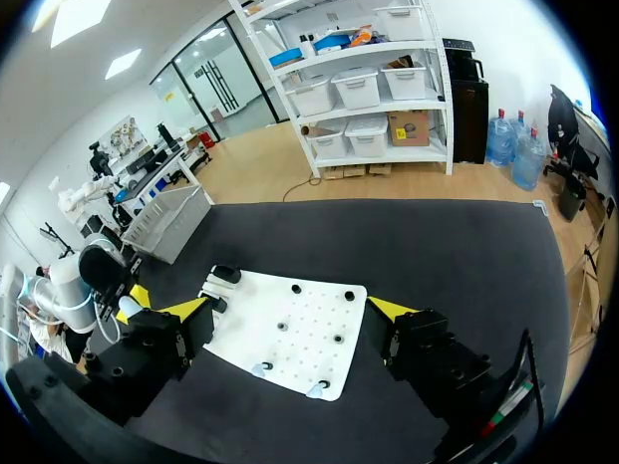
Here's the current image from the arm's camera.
what's the real distance pixel column 383, row 339 to pixel column 202, row 93
[mm] 4677
distance from camera to pixel column 284, row 273 in mm? 342
I'd like to know which is nearer the camera: pixel column 383, row 339 or pixel column 402, row 143. pixel column 383, row 339
